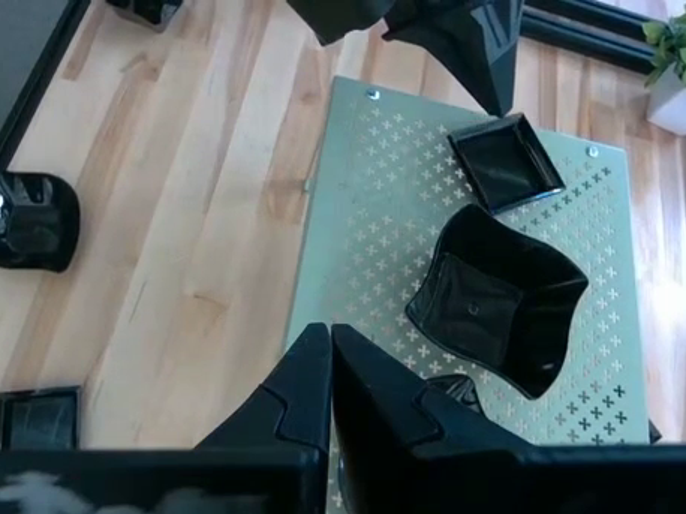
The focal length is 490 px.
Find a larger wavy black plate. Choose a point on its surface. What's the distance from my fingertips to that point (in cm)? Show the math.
Where the fingertips would meet: pixel (341, 353), depth ≈ 10.9 cm
Larger wavy black plate: pixel (493, 300), depth ≈ 30.2 cm
Forward = object depth − fingertip depth = 30.2 − 10.9 = 19.3 cm
Right of the fingertips ≈ 11.3 cm
Down from the fingertips ≈ 0.1 cm
Total distance = √(forward² + right² + down²) = √(19.3² + 11.3² + 0.1²) = 22.4 cm
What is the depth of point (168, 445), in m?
0.389
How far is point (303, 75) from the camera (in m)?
0.529
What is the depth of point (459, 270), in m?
0.298
